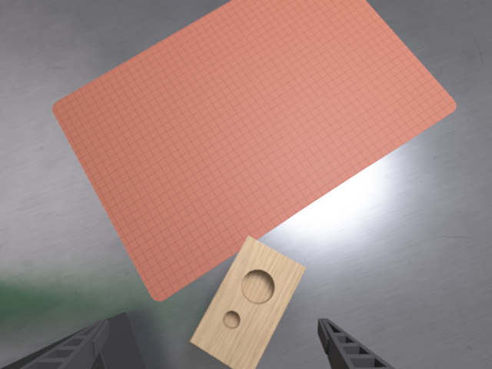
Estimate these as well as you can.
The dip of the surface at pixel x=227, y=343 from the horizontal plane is 0°.
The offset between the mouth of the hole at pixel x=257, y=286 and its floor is 0.012 meters.
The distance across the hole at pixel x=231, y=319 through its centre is 0.013 meters.
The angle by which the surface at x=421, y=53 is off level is 0°.
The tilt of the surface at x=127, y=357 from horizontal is 90°.
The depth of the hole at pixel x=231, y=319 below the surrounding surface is 0.009 meters.
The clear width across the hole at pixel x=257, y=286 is 0.025 meters.
